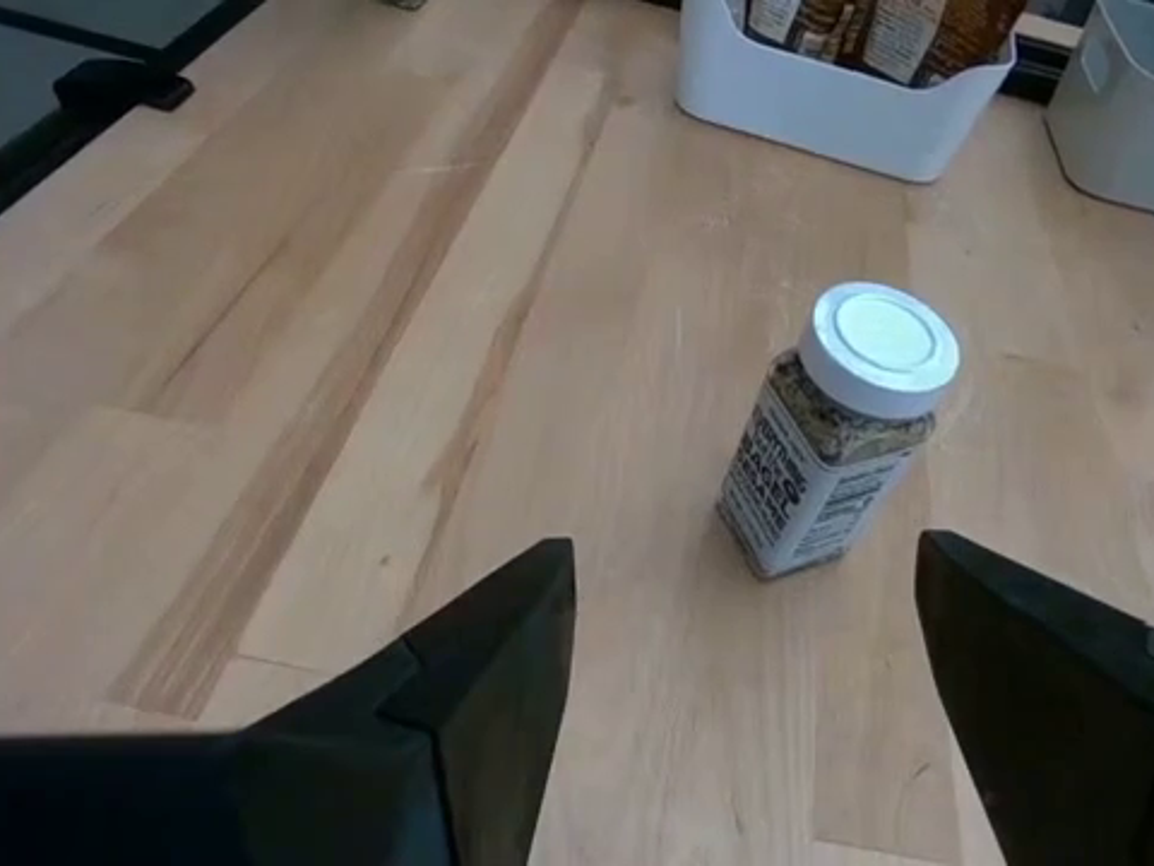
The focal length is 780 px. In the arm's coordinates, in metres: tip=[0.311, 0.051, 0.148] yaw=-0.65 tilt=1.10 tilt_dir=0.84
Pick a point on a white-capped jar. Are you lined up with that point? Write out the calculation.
White-capped jar: at (840, 424)
Going straight down, the gripper lands at: (618, 858)
Offset right in the picture ≈ 0.052 m
Offset up in the picture ≈ 0.097 m
Picture right, in the arm's axes = (cos(yaw), sin(yaw)) = (cos(-0.65), sin(-0.65)) = (0.796, -0.605)
Picture up, in the arm's axes = (-sin(yaw), cos(yaw)) = (0.605, 0.796)
Move = offset right · picture right + offset up · picture up = 0.052 · (0.796, -0.605) + 0.097 · (0.605, 0.796) = (0.100, 0.046) m
Goal = tip + move = (0.311, 0.051) + (0.100, 0.046) = (0.411, 0.097) m
Length of the move = √(0.100² + 0.046²) = 0.110 m
Lined up (within 0.02 m)? 0.110 ≥ 0.02, so no
